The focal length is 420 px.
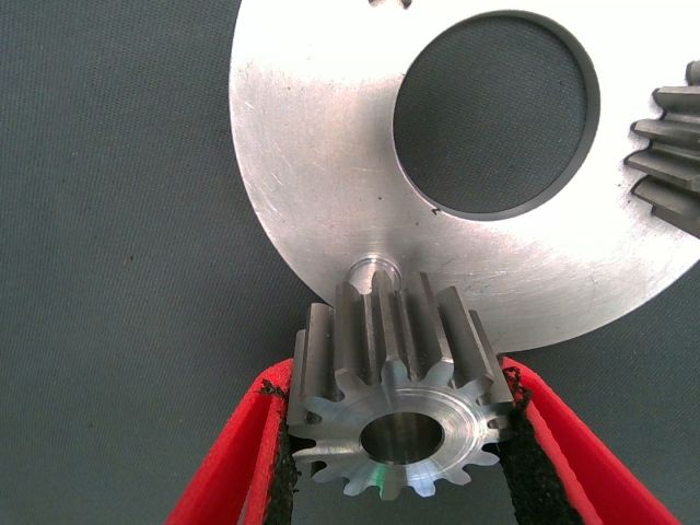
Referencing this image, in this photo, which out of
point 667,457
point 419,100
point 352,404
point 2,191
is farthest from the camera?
point 667,457

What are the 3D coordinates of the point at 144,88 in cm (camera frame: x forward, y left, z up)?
(11.6, 5.9, 4.7)

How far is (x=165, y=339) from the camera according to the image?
14.7cm

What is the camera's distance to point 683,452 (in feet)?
0.49

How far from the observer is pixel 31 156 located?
0.13 m

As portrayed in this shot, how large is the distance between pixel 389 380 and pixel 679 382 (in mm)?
124

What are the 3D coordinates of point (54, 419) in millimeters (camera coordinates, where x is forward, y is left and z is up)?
(165, 120, -65)

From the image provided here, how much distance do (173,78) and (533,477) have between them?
4.96 inches

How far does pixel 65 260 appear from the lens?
13.8 cm

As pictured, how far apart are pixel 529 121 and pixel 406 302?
0.205 ft

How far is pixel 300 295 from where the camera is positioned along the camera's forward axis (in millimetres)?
136

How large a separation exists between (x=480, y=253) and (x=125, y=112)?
109mm

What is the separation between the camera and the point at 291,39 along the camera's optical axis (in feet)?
0.33

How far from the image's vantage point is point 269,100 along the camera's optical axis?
4.21 inches

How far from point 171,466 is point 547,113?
187mm

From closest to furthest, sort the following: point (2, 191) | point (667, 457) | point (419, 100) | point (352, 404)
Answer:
point (352, 404) → point (419, 100) → point (2, 191) → point (667, 457)

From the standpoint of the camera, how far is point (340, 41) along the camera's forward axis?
0.330ft

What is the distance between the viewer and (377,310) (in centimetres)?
8.2

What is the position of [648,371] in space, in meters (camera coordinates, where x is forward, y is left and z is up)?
(0.138, -0.097, -0.038)

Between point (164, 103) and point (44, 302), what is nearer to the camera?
point (164, 103)

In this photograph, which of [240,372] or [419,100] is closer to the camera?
[419,100]

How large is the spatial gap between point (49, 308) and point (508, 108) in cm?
16.2

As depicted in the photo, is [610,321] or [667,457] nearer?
[610,321]
